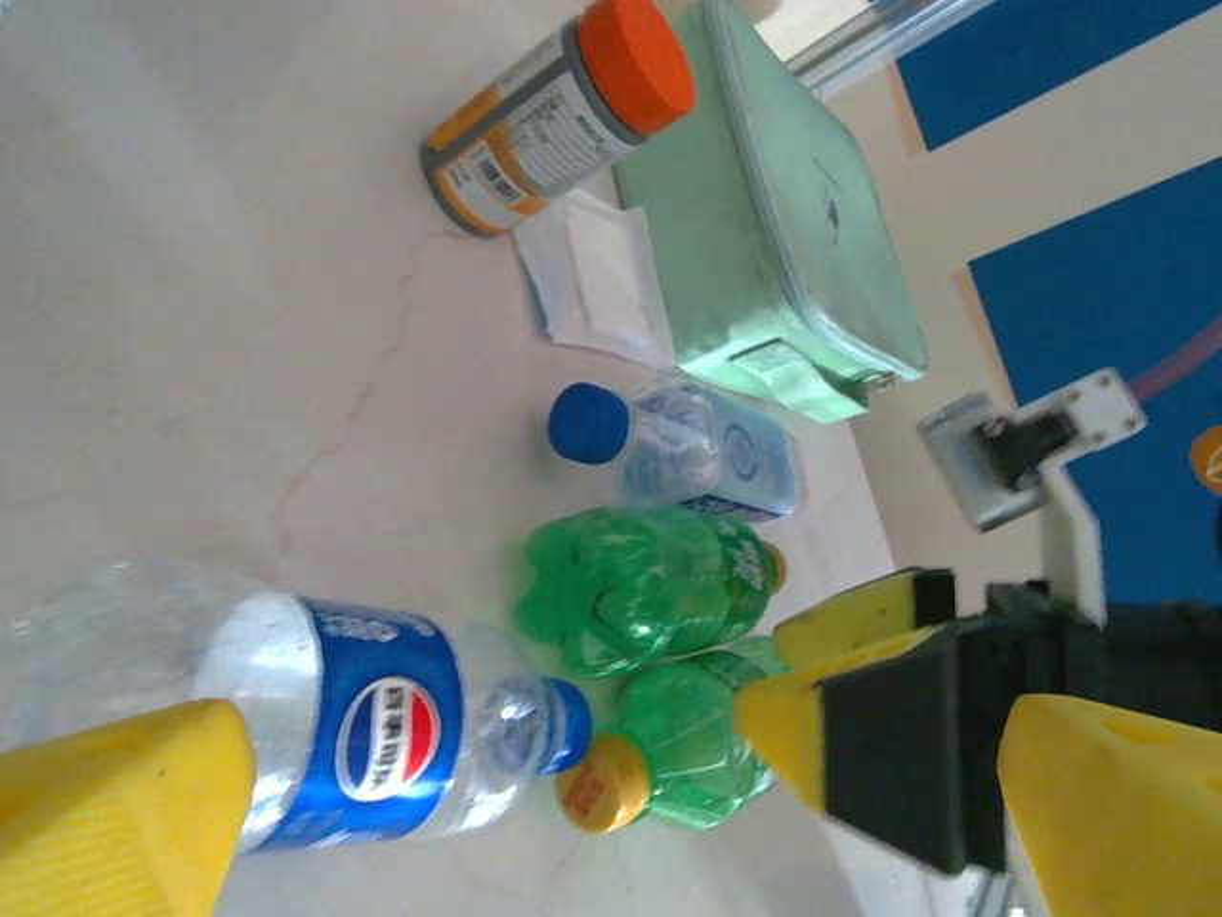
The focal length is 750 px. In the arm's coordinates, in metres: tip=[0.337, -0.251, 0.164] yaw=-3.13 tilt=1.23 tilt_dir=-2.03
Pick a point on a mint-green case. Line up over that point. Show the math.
Mint-green case: at (787, 297)
Spot straight below the gripper: (127, 817)
Error right in the image ≈ 0.209 m
Error up in the image ≈ 0.260 m
Image right, in the arm's axes = (cos(yaw), sin(yaw)) = (cos(-3.13), sin(-3.13)) = (-1.000, -0.012)
Image up, in the arm's axes = (-sin(yaw), cos(yaw)) = (0.012, -1.000)
Move = error right × image right + error up × image up = 0.209 × (-1.000, -0.012) + 0.260 × (0.012, -1.000) = (-0.206, -0.263) m
Target = tip + move = (0.337, -0.251) + (-0.206, -0.263) = (0.131, -0.514) m
Length of the move = √((-0.206)² + (-0.263)²) = 0.334 m
Already lined up (within 0.02 m)? 0.334 ≥ 0.02, so no
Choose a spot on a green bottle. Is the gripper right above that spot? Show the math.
Green bottle: at (634, 587)
Spot straight below the gripper: (127, 817)
Error right in the image ≈ 0.120 m
Error up in the image ≈ 0.080 m
Image right, in the arm's axes = (cos(yaw), sin(yaw)) = (cos(-3.13), sin(-3.13)) = (-1.000, -0.012)
Image up, in the arm's axes = (-sin(yaw), cos(yaw)) = (0.012, -1.000)
Move = error right × image right + error up × image up = 0.120 × (-1.000, -0.012) + 0.080 × (0.012, -1.000) = (-0.119, -0.081) m
Target = tip + move = (0.337, -0.251) + (-0.119, -0.081) = (0.218, -0.332) m
Length of the move = √((-0.119)² + (-0.081)²) = 0.144 m
Lined up (within 0.02 m)? 0.144 ≥ 0.02, so no
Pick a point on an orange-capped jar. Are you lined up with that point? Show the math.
Orange-capped jar: at (604, 85)
Spot straight below the gripper: (127, 817)
Error right in the image ≈ 0.046 m
Error up in the image ≈ 0.237 m
Image right, in the arm's axes = (cos(yaw), sin(yaw)) = (cos(-3.13), sin(-3.13)) = (-1.000, -0.012)
Image up, in the arm's axes = (-sin(yaw), cos(yaw)) = (0.012, -1.000)
Move = error right × image right + error up × image up = 0.046 × (-1.000, -0.012) + 0.237 × (0.012, -1.000) = (-0.043, -0.238) m
Target = tip + move = (0.337, -0.251) + (-0.043, -0.238) = (0.294, -0.489) m
Length of the move = √((-0.043)² + (-0.238)²) = 0.242 m
Lined up (within 0.02 m)? 0.242 ≥ 0.02, so no
